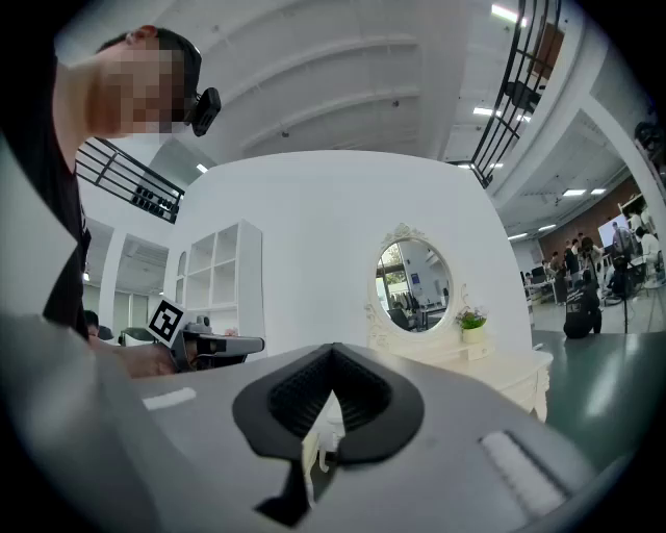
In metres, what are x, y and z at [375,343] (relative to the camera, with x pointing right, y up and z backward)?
(0.241, -0.448, -0.838)

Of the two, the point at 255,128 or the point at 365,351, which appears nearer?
the point at 365,351

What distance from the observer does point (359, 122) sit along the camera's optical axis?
10.778 ft

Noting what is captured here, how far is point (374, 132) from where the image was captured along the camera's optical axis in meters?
3.487

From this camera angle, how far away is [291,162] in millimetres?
1439

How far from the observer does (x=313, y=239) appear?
1.133 m

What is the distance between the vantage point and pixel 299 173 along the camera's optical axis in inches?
53.51

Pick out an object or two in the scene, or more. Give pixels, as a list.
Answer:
- table (501, 364)

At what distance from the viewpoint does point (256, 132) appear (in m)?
3.384

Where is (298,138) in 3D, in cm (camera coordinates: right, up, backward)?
(-97.8, 351.5, -363.6)

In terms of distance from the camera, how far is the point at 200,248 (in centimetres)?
124.3

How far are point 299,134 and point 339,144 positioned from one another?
1158 mm

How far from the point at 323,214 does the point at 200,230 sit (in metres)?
1.627

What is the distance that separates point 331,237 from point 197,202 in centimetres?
224.4

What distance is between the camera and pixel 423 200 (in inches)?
38.86

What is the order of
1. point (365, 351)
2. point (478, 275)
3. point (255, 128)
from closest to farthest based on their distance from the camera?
1. point (365, 351)
2. point (478, 275)
3. point (255, 128)

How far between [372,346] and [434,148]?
546.9 cm

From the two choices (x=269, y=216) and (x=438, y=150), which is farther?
(x=438, y=150)
